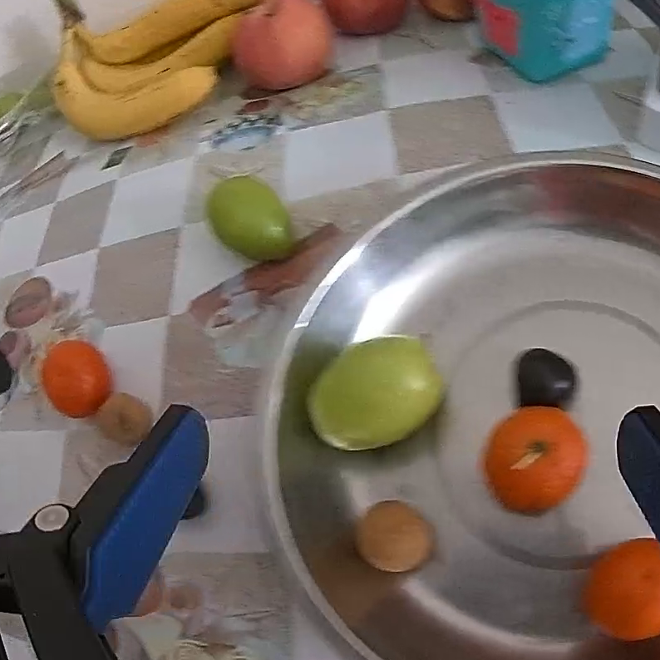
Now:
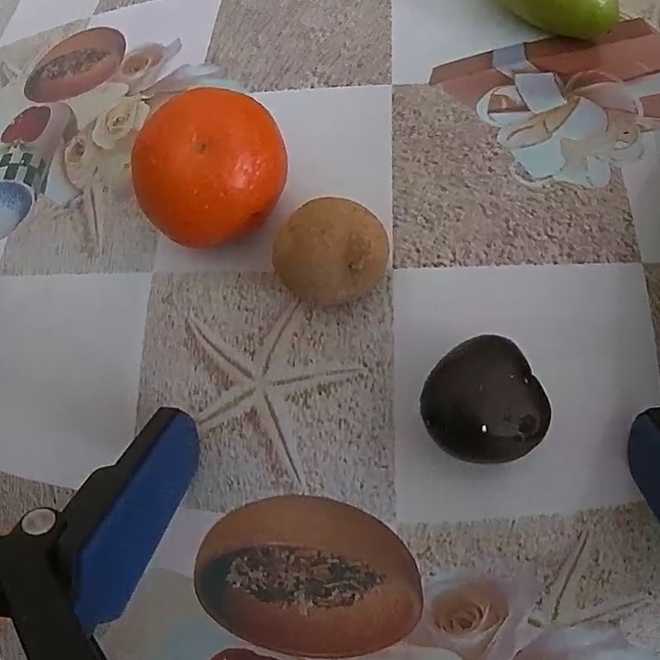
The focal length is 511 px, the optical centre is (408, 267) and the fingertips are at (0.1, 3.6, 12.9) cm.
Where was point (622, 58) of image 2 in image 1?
[307, 263]
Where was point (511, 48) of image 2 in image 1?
[235, 277]
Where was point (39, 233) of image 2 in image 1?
[16, 409]
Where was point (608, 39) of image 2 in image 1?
[302, 250]
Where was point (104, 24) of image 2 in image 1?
[41, 274]
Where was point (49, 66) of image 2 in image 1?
[16, 303]
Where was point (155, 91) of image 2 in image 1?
[65, 326]
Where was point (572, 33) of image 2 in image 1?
[269, 258]
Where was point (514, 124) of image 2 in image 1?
[225, 333]
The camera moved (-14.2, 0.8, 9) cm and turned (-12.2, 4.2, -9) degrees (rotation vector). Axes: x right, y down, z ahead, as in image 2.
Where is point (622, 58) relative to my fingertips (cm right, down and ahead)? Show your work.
Same point in image 1: (307, 263)
Lens distortion: too large to triangulate
Estimated depth ≈ 15.8 cm
Right of the camera ≈ 7.5 cm
Down from the camera ≈ -7.4 cm
Offset = (right, down, depth) - fingertips = (7.5, -7.4, 15.8) - (0.1, 3.6, 12.9) = (7.4, -11.0, 2.9) cm
Between the fingers? no
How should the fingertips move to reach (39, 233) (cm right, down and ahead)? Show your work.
Same point in image 1: (16, 409)
Lens distortion: too large to triangulate
Estimated depth ≈ 13.6 cm
Right of the camera ≈ -12.2 cm
Down from the camera ≈ -1.1 cm
Offset = (right, down, depth) - fingertips = (-12.2, -1.1, 13.6) - (0.1, 3.6, 12.9) = (-12.3, -4.7, 0.7) cm
Between the fingers? no
